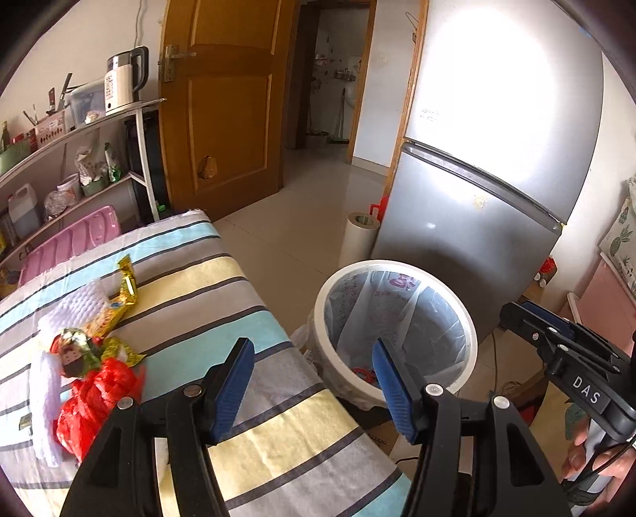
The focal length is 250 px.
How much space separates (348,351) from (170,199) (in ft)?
3.423

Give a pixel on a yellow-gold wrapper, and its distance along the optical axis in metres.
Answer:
(127, 282), 0.213 metres

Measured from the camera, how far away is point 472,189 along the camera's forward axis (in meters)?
0.464

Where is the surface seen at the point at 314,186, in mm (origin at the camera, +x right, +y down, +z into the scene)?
(-10, -696, 1761)

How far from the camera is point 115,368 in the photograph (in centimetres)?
12.2

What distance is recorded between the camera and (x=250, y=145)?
3.892 ft

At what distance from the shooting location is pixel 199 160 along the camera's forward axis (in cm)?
98.8

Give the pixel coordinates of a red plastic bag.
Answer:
(95, 398)

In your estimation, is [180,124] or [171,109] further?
[180,124]

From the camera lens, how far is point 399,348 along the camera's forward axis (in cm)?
45.7

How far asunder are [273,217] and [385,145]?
4.824ft

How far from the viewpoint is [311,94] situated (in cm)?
239.1

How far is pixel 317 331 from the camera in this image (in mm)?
284

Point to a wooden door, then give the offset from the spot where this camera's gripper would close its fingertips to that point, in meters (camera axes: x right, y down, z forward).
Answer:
(223, 111), offset (-0.446, -0.842, 0.789)

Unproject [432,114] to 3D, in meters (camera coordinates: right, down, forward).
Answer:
(0.277, -0.386, 0.433)

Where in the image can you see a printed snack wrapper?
(76,350)

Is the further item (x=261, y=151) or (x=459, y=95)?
(x=261, y=151)

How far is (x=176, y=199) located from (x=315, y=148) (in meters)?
2.211

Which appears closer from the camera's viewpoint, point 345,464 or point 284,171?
point 345,464

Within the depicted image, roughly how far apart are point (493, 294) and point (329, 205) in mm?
1206

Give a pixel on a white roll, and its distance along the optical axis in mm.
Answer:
[358, 238], 920 mm

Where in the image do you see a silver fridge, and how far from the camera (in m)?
(497, 179), 0.413 m

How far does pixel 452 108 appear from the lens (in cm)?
39.4
